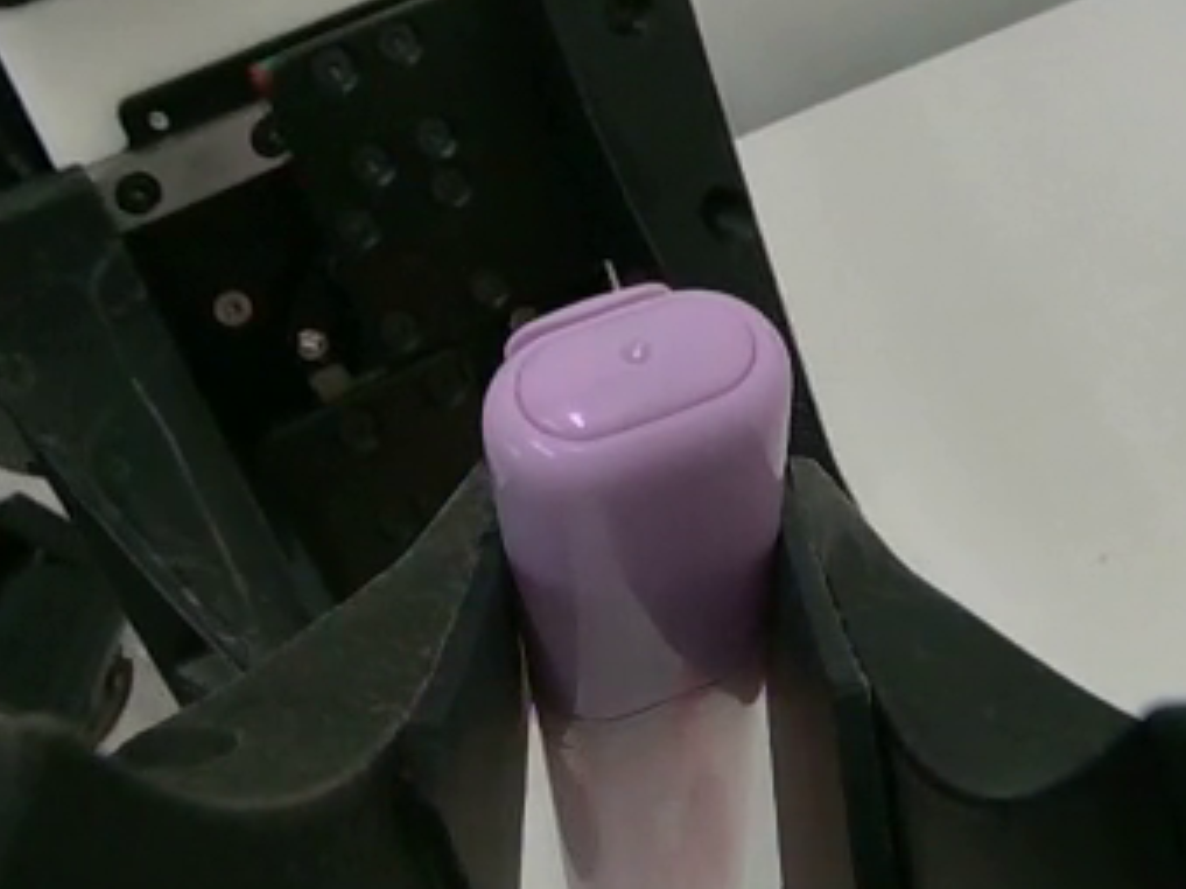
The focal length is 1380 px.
Q: The lilac cap at (x=638, y=404): how long? Use a full sentence.
A: Based on the photo, the length of the lilac cap at (x=638, y=404) is estimated at 1.5 inches.
Q: Hey, how wide's the lilac cap at (x=638, y=404)? Use a full sentence.
A: The true width of the lilac cap at (x=638, y=404) is 0.9 inches.
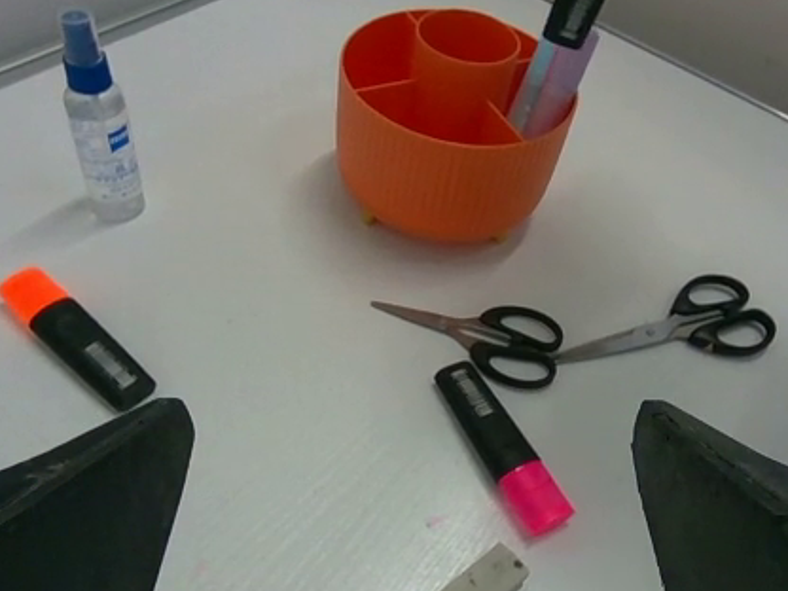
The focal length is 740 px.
Q: The small spray bottle at (x=97, y=110): how long? Use a full sentence.
A: Based on the photo, the length of the small spray bottle at (x=97, y=110) is estimated at 5.0 inches.
Q: Hey, how wide's the small spray bottle at (x=97, y=110)? Use a full sentence.
A: The true width of the small spray bottle at (x=97, y=110) is 1.2 inches.
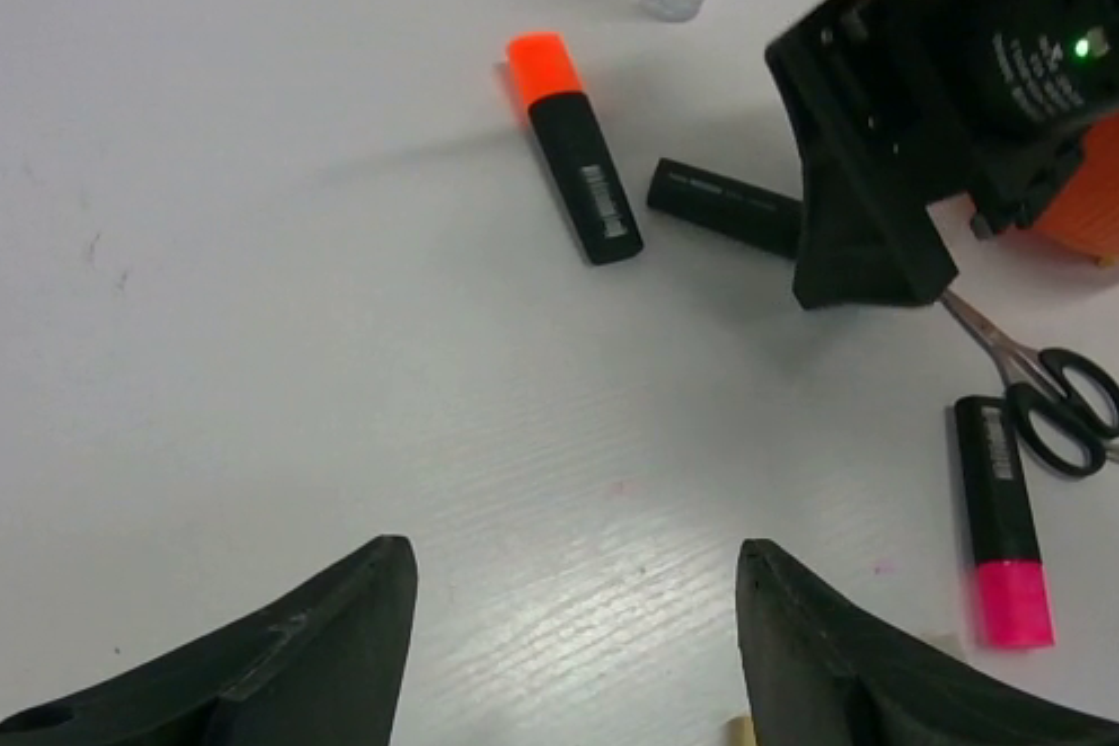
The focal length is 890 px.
Q: Hey, how wide's the orange-capped marker at (x=547, y=84)? Use a full sentence.
A: The true width of the orange-capped marker at (x=547, y=84) is 0.9 inches.
